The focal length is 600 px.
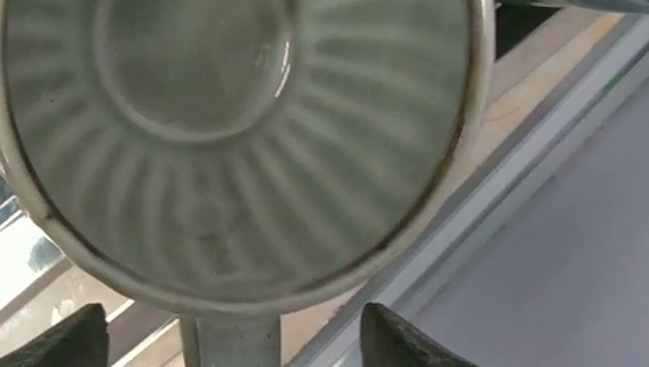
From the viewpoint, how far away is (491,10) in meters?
0.106

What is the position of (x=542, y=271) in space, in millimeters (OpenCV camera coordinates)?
(96, 40, 277)

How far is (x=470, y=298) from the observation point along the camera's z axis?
281 millimetres

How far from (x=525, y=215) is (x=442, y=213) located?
0.084m

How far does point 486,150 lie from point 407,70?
0.327 ft

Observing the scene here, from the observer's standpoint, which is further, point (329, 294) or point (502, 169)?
point (502, 169)

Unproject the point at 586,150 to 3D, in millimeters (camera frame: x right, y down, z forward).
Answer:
(119, -14, 292)

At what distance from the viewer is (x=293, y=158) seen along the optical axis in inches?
4.94

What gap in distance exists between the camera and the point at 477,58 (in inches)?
4.34

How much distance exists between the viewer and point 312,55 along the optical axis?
12.7cm

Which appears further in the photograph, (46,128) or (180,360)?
(180,360)

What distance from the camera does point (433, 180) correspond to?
115 mm

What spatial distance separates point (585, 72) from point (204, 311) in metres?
0.182

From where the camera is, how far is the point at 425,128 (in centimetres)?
11.8

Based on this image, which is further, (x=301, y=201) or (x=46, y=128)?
(x=301, y=201)

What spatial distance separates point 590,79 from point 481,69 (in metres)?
0.145

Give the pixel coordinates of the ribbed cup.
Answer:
(230, 95)

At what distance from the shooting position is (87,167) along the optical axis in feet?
0.336
